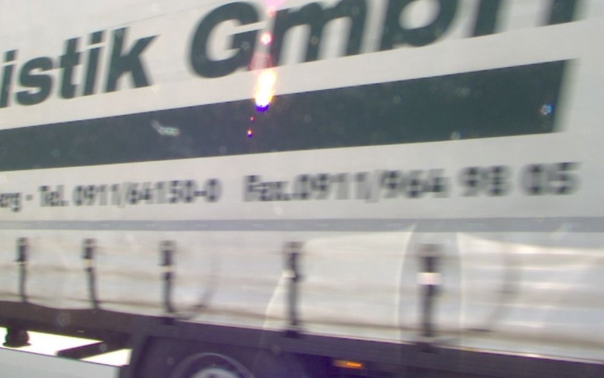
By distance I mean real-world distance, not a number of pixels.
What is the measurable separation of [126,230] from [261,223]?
85 centimetres

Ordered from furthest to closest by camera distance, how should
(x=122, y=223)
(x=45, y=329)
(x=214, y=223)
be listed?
(x=45, y=329), (x=122, y=223), (x=214, y=223)

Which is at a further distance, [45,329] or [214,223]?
[45,329]

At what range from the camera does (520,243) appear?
8.52 feet

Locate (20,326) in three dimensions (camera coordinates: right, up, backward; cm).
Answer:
(-208, -97, -428)

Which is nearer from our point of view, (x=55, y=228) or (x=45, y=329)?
(x=55, y=228)

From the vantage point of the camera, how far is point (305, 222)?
2664 millimetres

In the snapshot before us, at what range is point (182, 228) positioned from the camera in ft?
9.84

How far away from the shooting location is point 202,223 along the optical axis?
298 centimetres

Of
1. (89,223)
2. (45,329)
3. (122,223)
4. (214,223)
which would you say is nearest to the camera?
(214,223)

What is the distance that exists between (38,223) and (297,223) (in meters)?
1.72

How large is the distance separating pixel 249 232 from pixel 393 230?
0.68 meters

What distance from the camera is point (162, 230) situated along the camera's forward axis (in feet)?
10.1

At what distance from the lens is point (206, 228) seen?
115 inches

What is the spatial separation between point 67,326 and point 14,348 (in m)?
3.47

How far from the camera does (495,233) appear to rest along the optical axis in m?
2.38

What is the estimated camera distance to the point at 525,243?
8.50ft

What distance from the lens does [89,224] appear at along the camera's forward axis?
3.31m

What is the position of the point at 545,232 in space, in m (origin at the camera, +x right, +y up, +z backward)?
(0.85, -0.15, -2.31)

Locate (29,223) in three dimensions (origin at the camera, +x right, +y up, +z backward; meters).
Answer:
(-1.62, -0.20, -3.50)

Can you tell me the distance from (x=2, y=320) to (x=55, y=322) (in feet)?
2.56

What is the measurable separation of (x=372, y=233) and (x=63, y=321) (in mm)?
2202

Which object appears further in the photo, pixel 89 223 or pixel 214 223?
pixel 89 223
